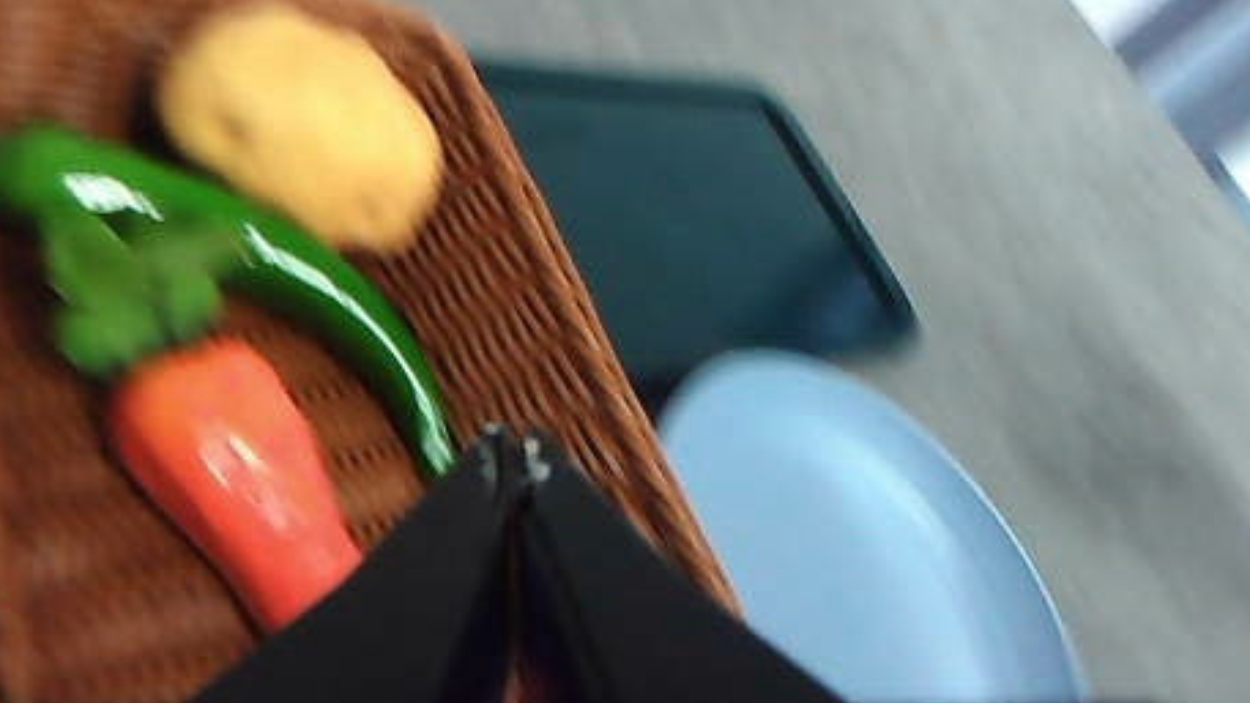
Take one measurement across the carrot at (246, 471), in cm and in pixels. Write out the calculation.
Physical size: about 3.8 cm
Edge pixels: (176, 522), (310, 427)
Apparent size = sqrt((310 - 176)^2 + (522 - 427)^2) = 164 px
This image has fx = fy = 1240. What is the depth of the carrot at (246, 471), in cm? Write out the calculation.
Distance from the camera = focal length * physical size / apparent size = 1240 * 3.8 / 164 = 28.7 cm
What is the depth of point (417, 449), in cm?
36.1
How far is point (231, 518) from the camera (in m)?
0.290
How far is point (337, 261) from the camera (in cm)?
35.9
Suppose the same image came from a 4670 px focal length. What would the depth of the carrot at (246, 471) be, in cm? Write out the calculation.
Distance from the camera = focal length * physical size / apparent size = 4670 * 3.8 / 164 = 108.2 cm
